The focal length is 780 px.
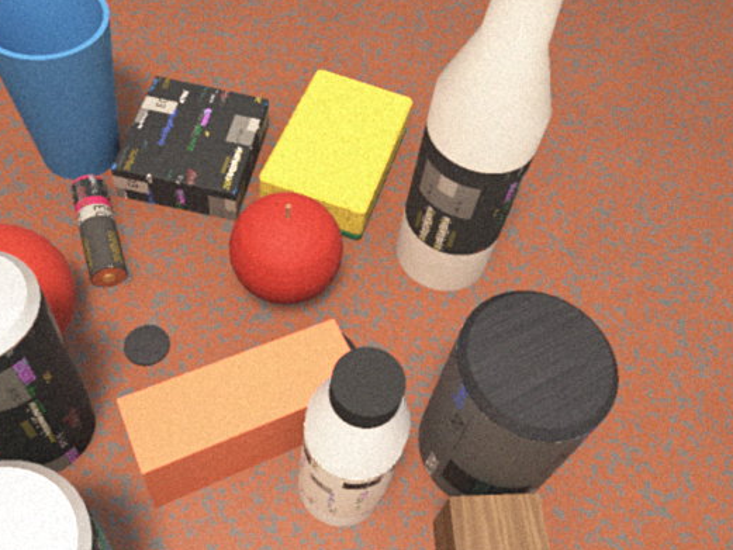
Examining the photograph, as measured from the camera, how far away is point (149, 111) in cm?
50.0

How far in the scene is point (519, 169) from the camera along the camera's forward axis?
0.40m

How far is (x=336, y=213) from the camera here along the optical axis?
0.48m

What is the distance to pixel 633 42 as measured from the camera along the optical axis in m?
0.64

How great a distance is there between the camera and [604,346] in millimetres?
349

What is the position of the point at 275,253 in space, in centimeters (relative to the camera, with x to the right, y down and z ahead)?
(-4.9, -1.2, 42.2)

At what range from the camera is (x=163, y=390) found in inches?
14.77

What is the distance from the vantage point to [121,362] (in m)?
0.44

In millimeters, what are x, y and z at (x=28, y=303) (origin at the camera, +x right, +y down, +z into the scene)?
(-130, 11, 304)

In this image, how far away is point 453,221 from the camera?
42.7cm

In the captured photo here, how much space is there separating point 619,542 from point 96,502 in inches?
10.69

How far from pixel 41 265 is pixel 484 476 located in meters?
0.24

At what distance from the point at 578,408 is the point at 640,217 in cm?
25.0

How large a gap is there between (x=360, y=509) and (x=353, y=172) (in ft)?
0.68

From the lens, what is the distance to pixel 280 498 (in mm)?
407

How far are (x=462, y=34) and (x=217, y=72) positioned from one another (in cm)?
19.9

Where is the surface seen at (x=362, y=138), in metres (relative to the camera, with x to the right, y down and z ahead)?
(-0.003, -0.089, 0.504)
